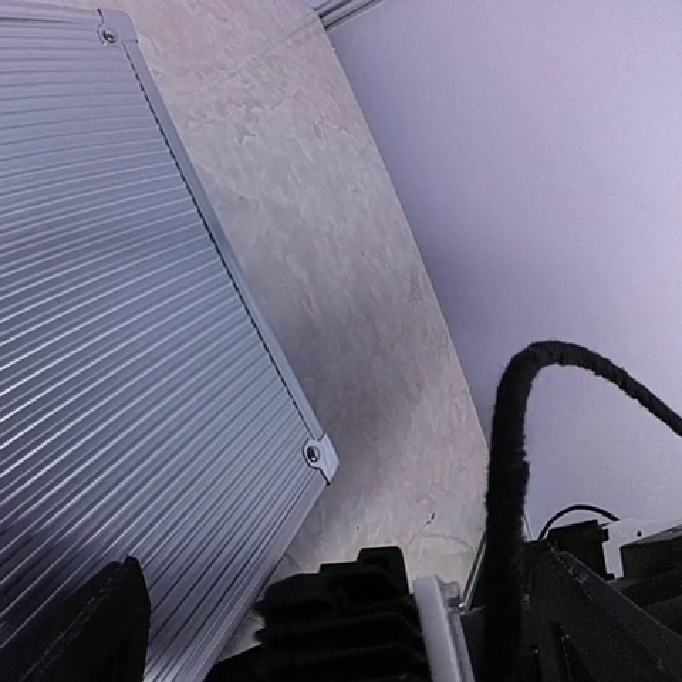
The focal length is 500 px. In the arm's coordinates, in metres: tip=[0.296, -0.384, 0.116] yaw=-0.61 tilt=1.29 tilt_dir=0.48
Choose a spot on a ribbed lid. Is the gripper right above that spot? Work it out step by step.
Ribbed lid: at (47, 327)
Going straight down, the gripper lands at: (181, 592)
Offset right in the image ~ -0.052 m
Offset up in the image ~ 0.055 m
Image right, in the arm's axes = (cos(yaw), sin(yaw)) = (cos(-0.61), sin(-0.61)) = (0.820, -0.573)
Image up, in the arm's axes = (-sin(yaw), cos(yaw)) = (0.573, 0.820)
Move = offset right * image right + offset up * image up = -0.052 * (0.820, -0.573) + 0.055 * (0.573, 0.820) = (-0.011, 0.075) m
Target = tip + move = (0.296, -0.384) + (-0.011, 0.075) = (0.285, -0.309) m
Distance to move = sqrt((-0.011)**2 + 0.075**2) = 0.076 m
Lined up (within 0.02 m)? 0.076 >= 0.02, so no
